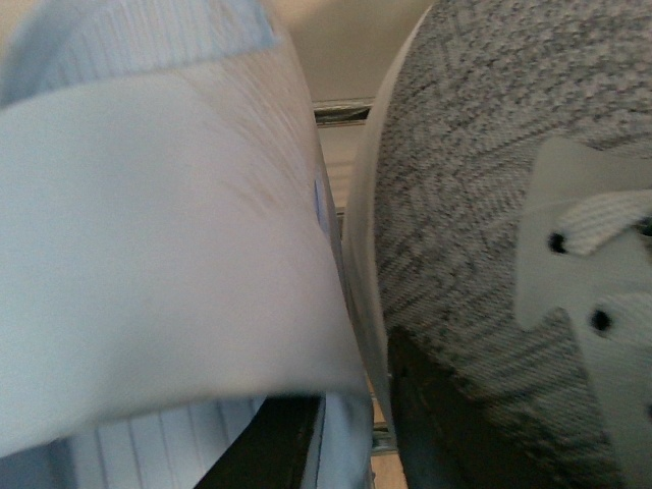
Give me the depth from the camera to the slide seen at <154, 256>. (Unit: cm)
I'd say 6.6 centimetres.
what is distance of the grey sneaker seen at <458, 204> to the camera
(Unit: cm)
9.3 centimetres.
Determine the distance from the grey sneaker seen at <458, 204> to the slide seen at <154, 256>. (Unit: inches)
Somewhere around 2.6 inches.
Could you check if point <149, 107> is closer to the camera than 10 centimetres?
yes
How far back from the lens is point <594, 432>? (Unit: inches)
Roughly 2.7 inches.
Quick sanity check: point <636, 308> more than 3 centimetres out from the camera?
yes
